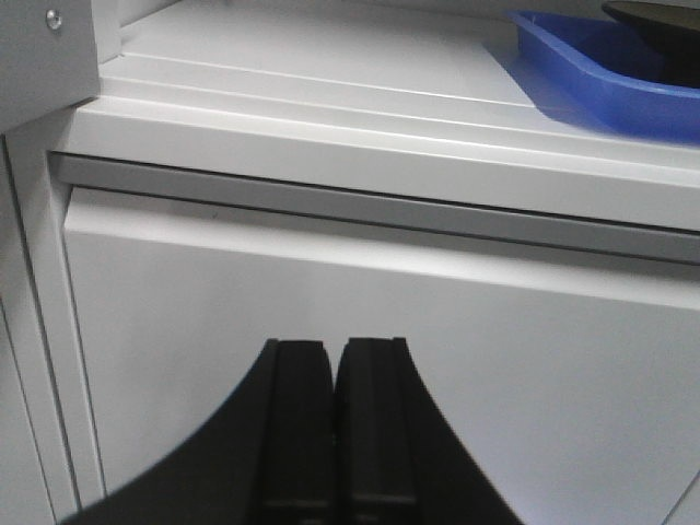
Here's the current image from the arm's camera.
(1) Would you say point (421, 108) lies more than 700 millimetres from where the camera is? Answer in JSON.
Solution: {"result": false}
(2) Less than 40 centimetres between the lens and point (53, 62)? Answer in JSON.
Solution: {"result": true}
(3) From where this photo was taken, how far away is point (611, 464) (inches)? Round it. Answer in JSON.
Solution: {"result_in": 14}
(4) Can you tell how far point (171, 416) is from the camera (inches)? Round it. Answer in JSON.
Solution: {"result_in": 14}
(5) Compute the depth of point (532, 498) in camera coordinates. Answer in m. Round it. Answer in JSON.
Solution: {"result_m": 0.38}
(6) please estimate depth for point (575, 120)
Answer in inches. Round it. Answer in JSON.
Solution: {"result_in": 12}
